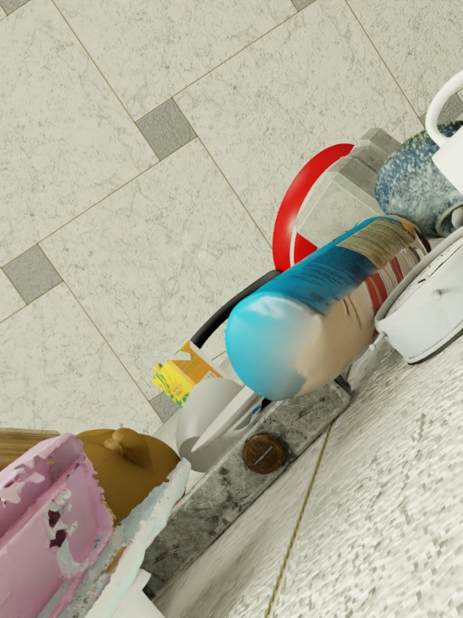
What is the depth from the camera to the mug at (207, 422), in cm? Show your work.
Edge pixels: (250, 389), (191, 468)
Physical size parallel to the image plane ~ 10.0 cm
Size in the image = sqrt((250 - 191)**2 + (468 - 389)**2) = 99 px
Focal length ~ 790 px
Depth = focal length * physical size / size in the image = 790 * 10.0 / 99 = 79.8 cm
